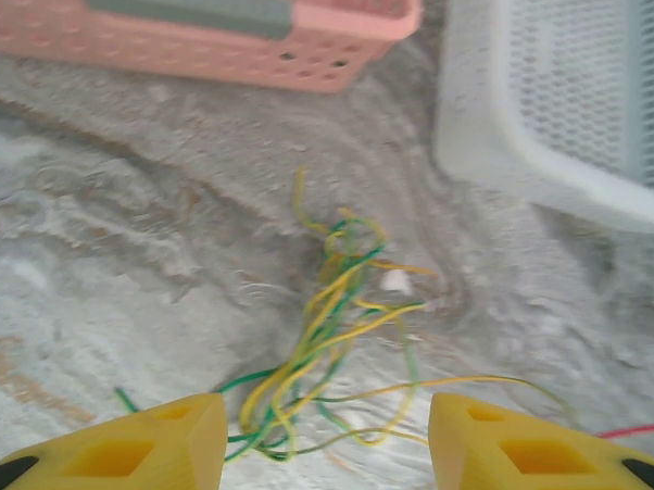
How far above or below the gripper's pointing line does the white basket located at (x=551, y=109) sit in the in-hand camera? Report lengths in millimetres. A rough figure will do. Count up as positive. +33
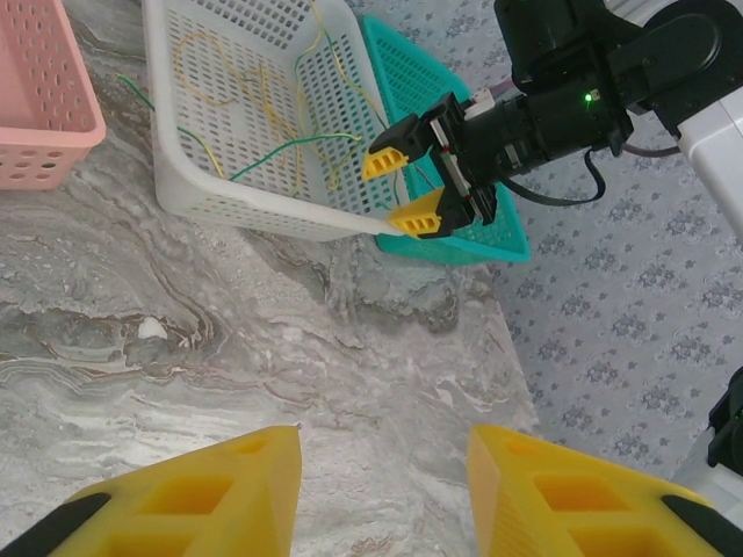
How far above or below the gripper's pointing line does the pink basket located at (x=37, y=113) sit in the in-hand camera? Report lengths in millimetres. A rough figure will do. Use signs: + is up. +38
